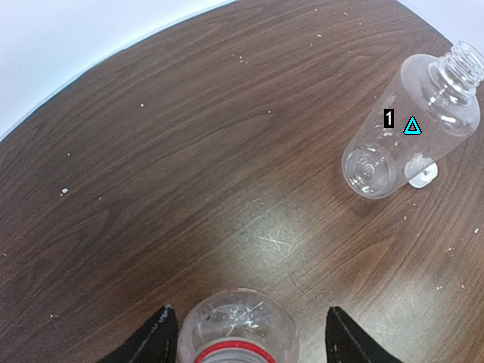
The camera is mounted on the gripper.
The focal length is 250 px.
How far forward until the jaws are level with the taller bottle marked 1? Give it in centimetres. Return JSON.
{"estimate_cm": 8.1}
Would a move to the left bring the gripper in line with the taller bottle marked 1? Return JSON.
{"estimate": false}
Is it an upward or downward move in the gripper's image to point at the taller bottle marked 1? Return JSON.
{"estimate": "up"}
